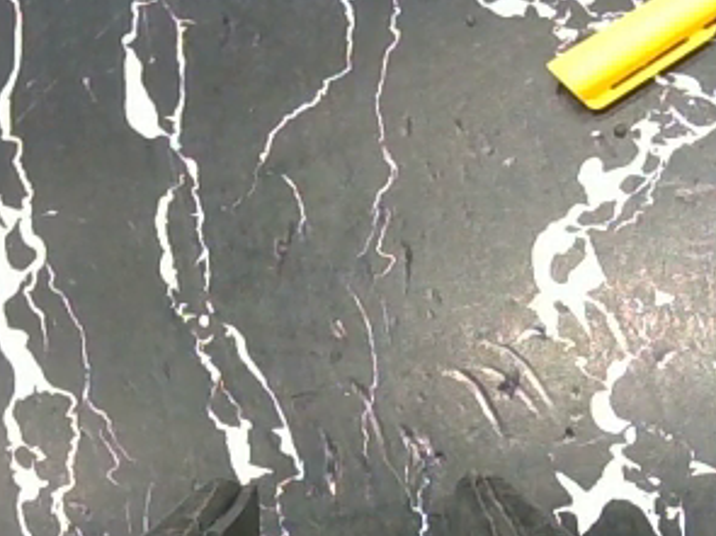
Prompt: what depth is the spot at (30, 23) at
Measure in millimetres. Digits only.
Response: 283

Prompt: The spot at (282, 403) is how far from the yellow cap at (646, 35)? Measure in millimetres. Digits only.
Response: 121

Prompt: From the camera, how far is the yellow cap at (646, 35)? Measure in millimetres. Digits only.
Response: 214

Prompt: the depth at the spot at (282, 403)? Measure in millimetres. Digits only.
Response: 238

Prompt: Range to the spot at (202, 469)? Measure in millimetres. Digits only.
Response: 243

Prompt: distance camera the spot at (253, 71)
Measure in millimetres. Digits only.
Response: 256

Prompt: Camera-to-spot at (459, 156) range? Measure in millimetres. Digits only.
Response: 234

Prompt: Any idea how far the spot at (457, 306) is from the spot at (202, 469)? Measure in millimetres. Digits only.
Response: 78

